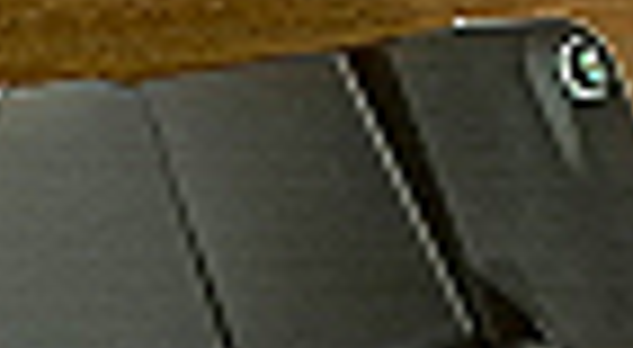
Query: What distance is the spot at (x=619, y=245) from the camera at?
1. 65 cm
2. 121 cm
3. 224 cm
Result: 1
Query: How far away from the viewer does the spot at (x=361, y=209) sit?
1. 42 cm
2. 29 cm
3. 60 cm
4. 20 cm
Result: 3
Query: Give the 3D distance separating the spot at (x=236, y=272) and the spot at (x=361, y=209).
1. 35 cm
2. 11 cm
3. 16 cm
4. 24 cm
Result: 2
Query: Camera-to-spot at (x=503, y=254) range?
1. 30 cm
2. 60 cm
Result: 2
Query: does the spot at (x=75, y=58) sit closer to the lens than the spot at (x=325, y=316) does
1. Yes
2. No
Result: 2
